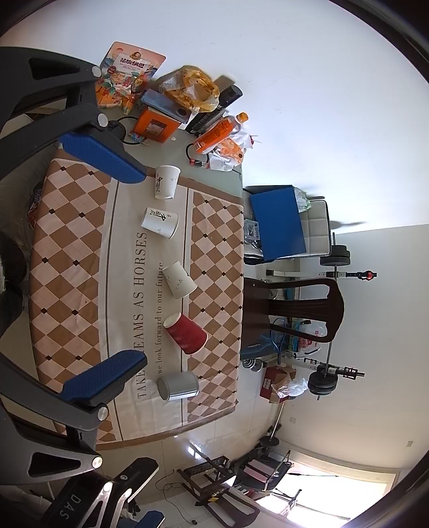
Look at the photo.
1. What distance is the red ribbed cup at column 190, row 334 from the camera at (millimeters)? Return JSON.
{"answer_mm": 545}
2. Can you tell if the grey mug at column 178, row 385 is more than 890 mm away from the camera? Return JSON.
{"answer": false}
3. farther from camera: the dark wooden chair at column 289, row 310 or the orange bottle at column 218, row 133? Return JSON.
{"answer": "dark wooden chair"}
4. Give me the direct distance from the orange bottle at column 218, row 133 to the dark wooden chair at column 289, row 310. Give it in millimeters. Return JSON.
{"answer_mm": 1195}
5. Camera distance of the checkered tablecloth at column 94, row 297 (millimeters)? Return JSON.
{"answer_mm": 463}
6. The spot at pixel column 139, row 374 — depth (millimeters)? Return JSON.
{"answer_mm": 518}
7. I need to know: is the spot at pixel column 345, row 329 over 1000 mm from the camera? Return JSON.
{"answer": true}
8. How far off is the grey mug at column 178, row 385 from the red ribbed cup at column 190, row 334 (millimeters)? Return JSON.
{"answer_mm": 165}
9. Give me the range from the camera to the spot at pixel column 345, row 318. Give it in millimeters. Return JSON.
{"answer_mm": 1917}
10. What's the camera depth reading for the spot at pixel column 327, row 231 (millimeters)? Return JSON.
{"answer_mm": 1215}
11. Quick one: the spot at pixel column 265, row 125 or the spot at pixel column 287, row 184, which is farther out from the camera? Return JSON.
{"answer": "spot at pixel column 287, row 184"}
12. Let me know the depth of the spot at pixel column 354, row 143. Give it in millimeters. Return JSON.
{"answer_mm": 594}
